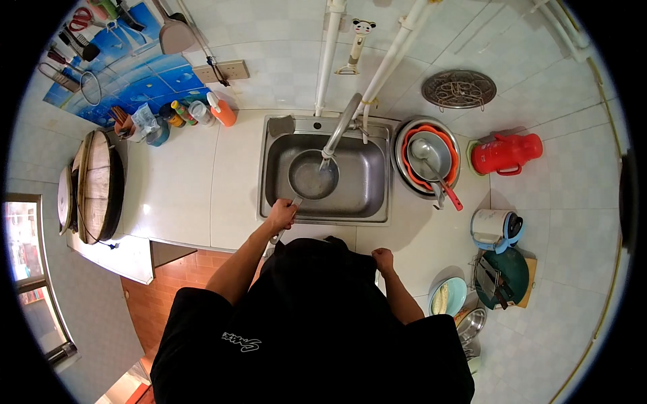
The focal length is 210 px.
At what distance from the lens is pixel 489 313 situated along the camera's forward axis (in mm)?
743

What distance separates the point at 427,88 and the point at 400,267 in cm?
72.0

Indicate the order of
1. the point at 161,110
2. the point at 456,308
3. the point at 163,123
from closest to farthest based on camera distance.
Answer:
the point at 161,110 → the point at 163,123 → the point at 456,308

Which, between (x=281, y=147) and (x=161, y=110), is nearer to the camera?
(x=161, y=110)

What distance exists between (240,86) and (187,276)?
1.610m

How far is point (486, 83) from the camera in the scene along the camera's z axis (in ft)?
1.319

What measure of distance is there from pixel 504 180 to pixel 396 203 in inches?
25.67

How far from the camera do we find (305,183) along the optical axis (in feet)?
2.406

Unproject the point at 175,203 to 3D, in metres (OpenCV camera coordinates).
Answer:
(-0.649, 0.005, 0.761)

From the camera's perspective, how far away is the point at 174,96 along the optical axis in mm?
582

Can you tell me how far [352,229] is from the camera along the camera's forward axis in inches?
31.33

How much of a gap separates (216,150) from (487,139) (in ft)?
4.218

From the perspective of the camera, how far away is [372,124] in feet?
2.719

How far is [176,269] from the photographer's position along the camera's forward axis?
1.433 metres

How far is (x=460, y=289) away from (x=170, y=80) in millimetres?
1500

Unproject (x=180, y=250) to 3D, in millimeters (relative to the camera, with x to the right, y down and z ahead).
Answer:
(-869, 298, 1050)

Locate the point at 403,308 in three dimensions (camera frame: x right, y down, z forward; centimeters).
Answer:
(21.9, 28.1, 46.9)

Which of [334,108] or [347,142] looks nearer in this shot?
[334,108]

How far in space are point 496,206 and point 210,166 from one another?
1443mm

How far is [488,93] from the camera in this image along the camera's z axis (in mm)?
438

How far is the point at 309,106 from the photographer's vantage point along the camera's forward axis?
780mm

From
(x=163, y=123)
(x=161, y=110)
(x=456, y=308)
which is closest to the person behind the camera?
(x=161, y=110)

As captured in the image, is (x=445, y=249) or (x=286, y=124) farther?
(x=445, y=249)
